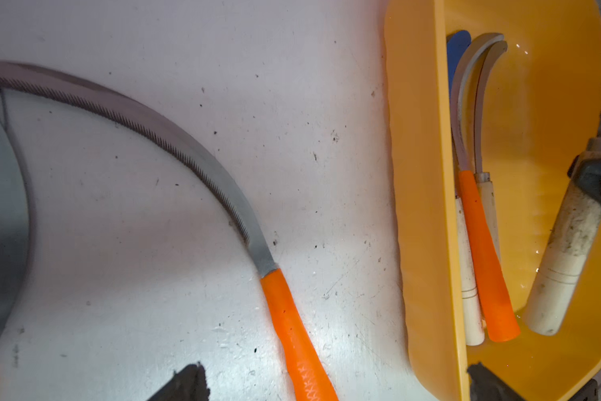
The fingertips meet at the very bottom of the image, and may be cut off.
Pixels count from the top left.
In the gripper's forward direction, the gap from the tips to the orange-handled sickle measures 59 millimetres.
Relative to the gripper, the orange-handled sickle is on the left.
